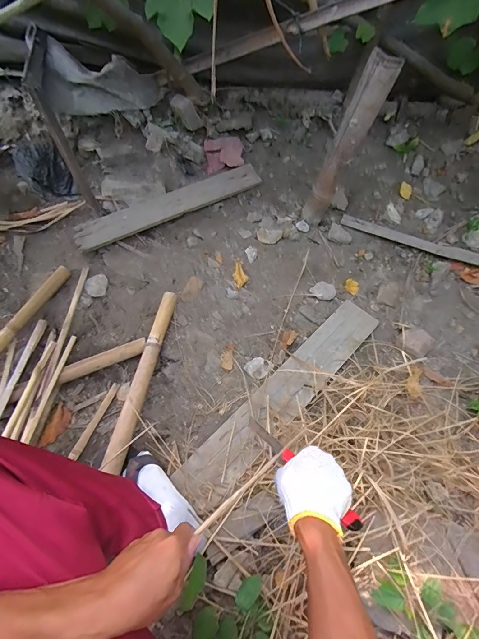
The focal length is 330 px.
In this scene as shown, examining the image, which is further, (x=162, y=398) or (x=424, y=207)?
(x=424, y=207)

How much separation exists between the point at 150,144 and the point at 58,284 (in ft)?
1.815

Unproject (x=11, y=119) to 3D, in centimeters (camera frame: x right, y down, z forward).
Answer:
(-73.3, -64.3, 105.0)

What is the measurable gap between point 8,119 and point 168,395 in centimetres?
103.3

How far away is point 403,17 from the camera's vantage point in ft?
2.863

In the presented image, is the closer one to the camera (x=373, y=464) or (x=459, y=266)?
(x=373, y=464)

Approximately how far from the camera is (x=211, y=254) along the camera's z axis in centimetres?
96.3

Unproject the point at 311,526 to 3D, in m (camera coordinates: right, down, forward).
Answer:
(0.088, 0.251, 0.395)

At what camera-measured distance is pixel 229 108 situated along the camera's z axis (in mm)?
1103

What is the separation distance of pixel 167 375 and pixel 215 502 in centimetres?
31.1

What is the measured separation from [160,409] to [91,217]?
620mm

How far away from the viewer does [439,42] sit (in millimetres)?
911

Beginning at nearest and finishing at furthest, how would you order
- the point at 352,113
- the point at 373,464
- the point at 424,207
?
the point at 373,464 → the point at 352,113 → the point at 424,207

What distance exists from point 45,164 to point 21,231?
0.782ft

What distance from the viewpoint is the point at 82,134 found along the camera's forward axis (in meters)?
1.066

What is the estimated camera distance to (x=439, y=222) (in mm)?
1015

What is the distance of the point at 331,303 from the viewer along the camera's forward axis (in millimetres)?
918

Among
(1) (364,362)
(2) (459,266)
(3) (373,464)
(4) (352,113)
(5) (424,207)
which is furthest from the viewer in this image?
(5) (424,207)

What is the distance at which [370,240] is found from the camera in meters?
0.990

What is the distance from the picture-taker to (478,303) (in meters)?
0.901

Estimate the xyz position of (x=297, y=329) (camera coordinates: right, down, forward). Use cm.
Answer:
(15.9, 2.6, 88.7)

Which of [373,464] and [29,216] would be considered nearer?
[373,464]

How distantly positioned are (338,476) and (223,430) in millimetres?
346
